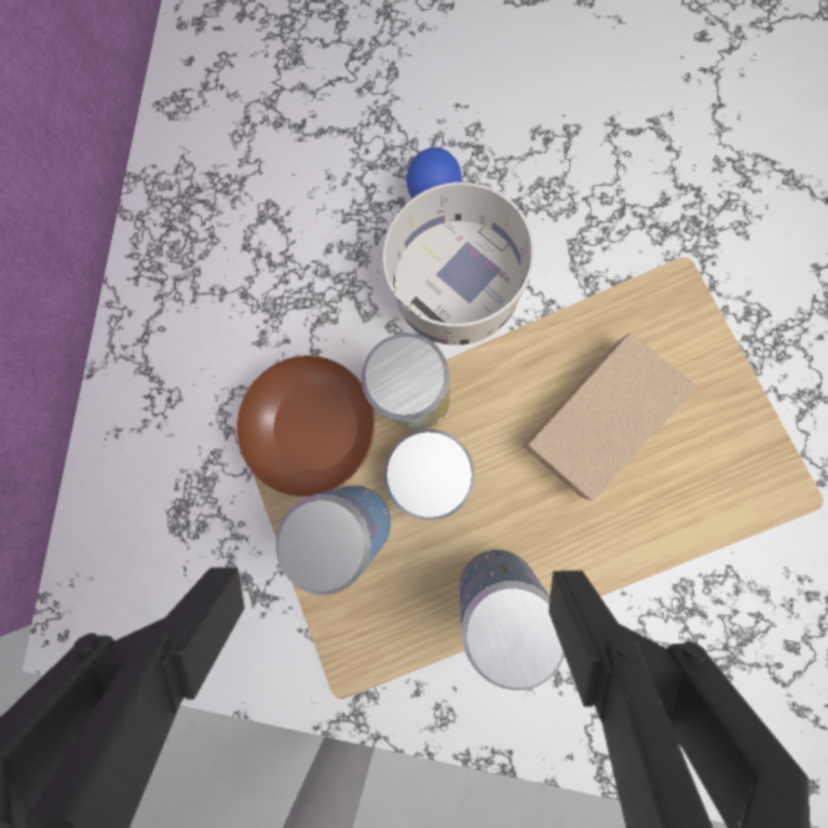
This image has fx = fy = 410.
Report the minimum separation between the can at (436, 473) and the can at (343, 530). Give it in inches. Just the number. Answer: 0.5
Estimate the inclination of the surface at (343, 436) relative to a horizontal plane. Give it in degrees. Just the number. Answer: 0
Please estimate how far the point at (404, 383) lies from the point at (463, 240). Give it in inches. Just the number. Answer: 8.4
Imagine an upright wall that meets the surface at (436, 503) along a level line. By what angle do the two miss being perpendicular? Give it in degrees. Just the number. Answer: 0
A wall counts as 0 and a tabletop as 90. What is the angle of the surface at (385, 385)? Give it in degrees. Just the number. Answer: 90
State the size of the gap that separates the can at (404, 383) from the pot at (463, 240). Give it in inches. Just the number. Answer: 1.1
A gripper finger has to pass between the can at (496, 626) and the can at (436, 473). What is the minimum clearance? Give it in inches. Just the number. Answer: 1.9
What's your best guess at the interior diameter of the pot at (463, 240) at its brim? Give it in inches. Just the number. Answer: 5.2
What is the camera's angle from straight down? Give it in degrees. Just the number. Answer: 8
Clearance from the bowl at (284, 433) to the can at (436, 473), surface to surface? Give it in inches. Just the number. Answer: 0.7
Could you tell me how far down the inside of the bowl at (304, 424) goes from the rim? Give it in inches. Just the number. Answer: 1.2
